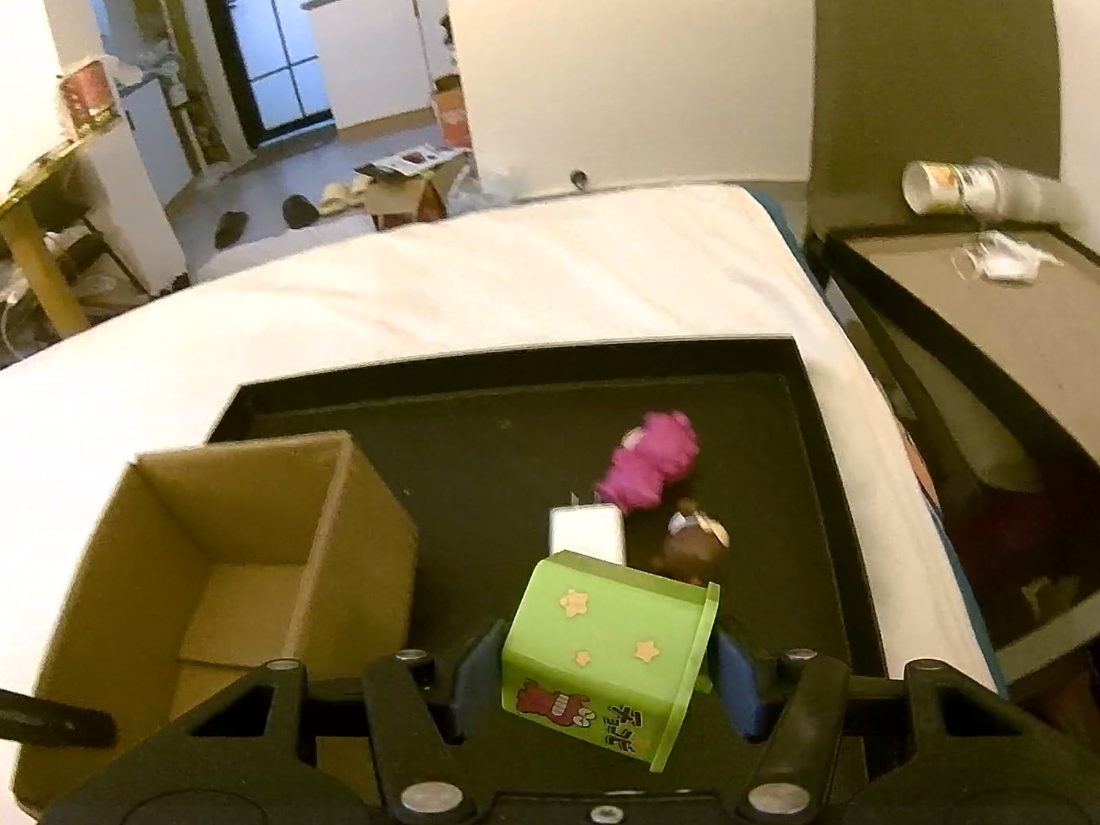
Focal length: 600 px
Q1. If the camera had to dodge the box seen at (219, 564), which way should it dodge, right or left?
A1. right

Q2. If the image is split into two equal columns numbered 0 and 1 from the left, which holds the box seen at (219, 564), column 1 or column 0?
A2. column 0

